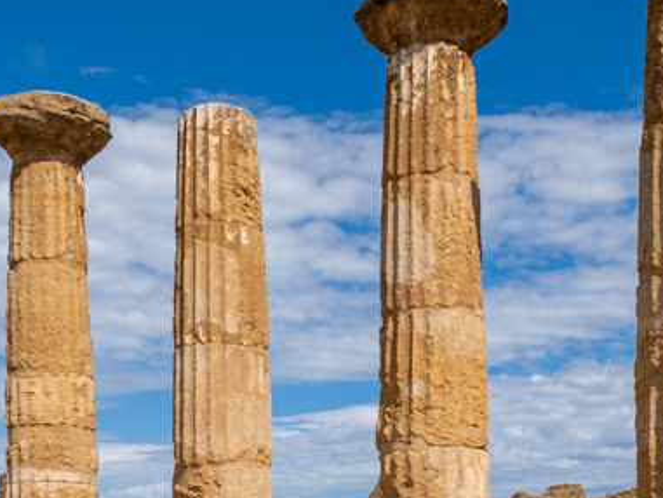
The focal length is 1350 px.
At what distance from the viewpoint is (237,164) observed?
51.4 feet

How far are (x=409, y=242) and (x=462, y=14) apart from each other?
2.28 m

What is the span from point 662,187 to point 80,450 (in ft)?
29.2

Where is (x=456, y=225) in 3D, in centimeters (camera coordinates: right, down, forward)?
(123, -22, 1324)

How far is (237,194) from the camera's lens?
1564cm

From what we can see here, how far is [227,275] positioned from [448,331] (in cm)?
345

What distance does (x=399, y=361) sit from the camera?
1300 cm

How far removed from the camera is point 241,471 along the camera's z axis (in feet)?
49.0

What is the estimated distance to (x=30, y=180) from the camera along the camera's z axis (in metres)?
17.5

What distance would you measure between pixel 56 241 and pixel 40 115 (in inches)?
61.9

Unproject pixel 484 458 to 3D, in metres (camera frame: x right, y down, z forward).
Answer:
(1.48, 2.03, 12.92)

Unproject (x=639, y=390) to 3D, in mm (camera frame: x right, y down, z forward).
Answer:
(2666, 1225, 11543)

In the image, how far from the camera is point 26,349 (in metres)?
17.3

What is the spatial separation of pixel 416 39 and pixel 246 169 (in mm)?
3125

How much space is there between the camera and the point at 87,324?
17.8 m

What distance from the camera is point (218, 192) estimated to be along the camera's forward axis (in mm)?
15471

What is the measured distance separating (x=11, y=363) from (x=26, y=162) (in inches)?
101

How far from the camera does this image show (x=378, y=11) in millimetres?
13579
